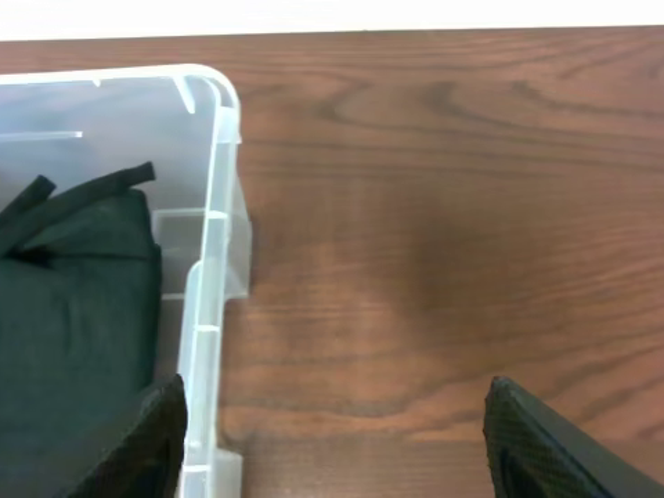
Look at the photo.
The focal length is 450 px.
What's the depth to the spot at (466, 158)? Give it in cm. Digits only. -> 36.2
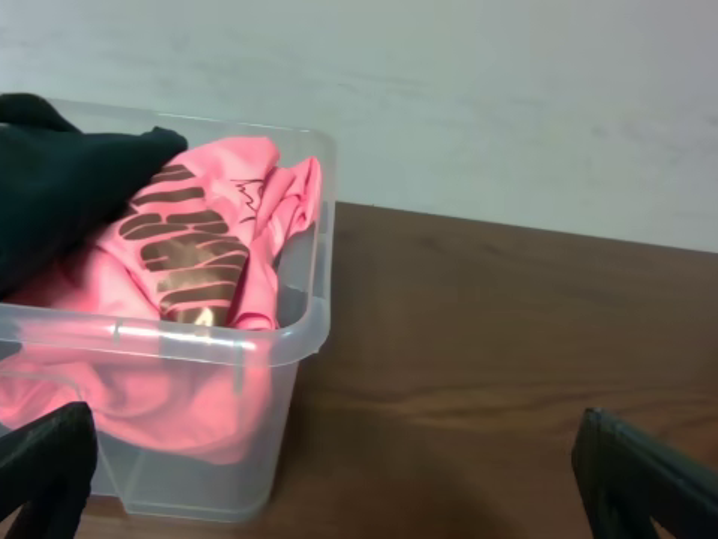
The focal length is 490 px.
What's the depth to the spot at (455, 351)? Give it in cm. Digits only. -> 39.6
